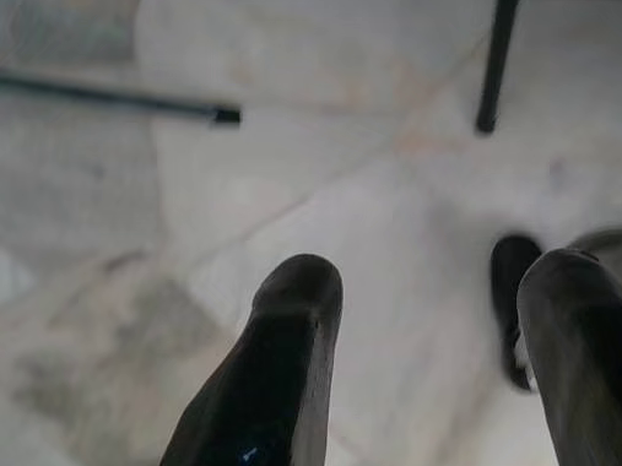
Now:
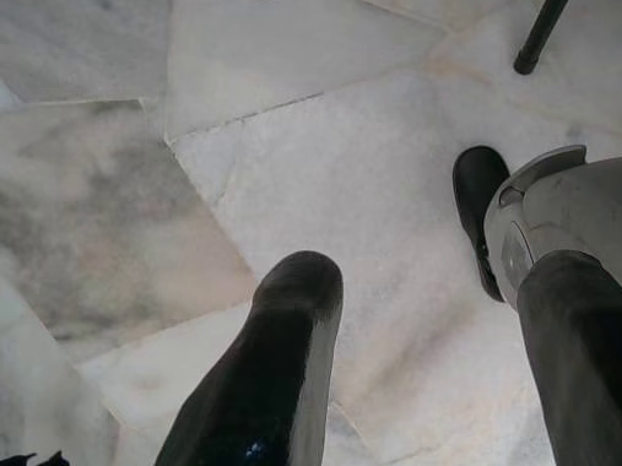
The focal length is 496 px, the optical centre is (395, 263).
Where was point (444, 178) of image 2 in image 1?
[446, 246]
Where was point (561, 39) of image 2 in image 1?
[517, 89]
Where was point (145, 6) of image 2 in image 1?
[132, 165]
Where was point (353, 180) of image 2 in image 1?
[358, 270]
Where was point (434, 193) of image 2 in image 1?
[439, 262]
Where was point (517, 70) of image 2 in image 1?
[482, 129]
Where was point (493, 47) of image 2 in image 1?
[456, 113]
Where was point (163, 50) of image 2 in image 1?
[156, 199]
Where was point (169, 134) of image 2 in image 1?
[178, 272]
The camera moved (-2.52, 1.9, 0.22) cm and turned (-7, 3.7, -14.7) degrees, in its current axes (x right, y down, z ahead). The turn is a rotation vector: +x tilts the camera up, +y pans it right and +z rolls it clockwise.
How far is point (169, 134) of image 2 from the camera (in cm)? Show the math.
Same point in image 1: (178, 272)
Lens distortion: small
With the camera's turn undone = (178, 272) rotated by (7, -3.7, 14.7) degrees = (149, 149)
Shift in x = 149 - 169 = -20 px
Pixels from centre = 149 - 395 = -246 px
Depth = (focal length * move right - pixels from centre * move ahead) / shift = (496 * (-2.52) - (-246) * 0.22) / (-20) = (-1249.92 - (-54.12)) / (-20) = -1195.8 / (-20) = 59.8 cm
